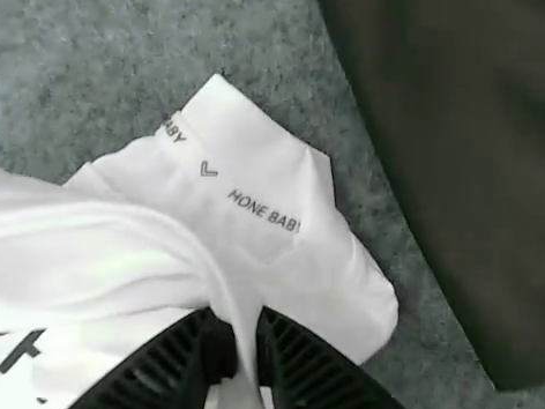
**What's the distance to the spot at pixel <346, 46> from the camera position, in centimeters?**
Roughly 17.8 centimeters.

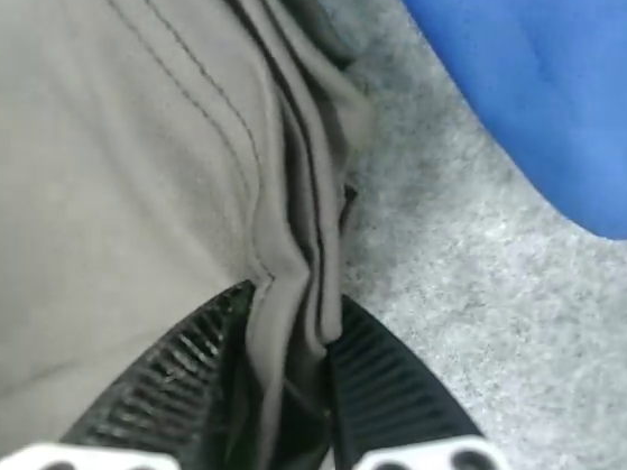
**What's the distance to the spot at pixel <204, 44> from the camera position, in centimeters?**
Roughly 11.1 centimeters.

